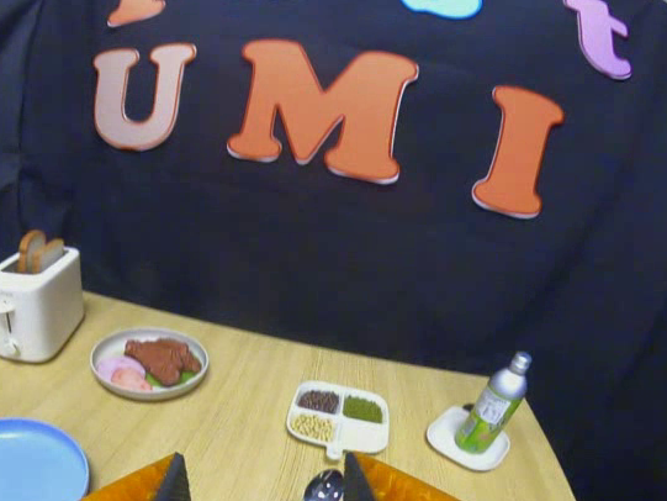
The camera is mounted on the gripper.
What distance separates the toaster at 32,304 from the camera? (in inches)
19.6 in
What distance separates the wooden table at 236,430 from the camera? (in inches)
19.8 in
What distance separates the spot at 371,211 from the camera? (in inches)
31.1 in
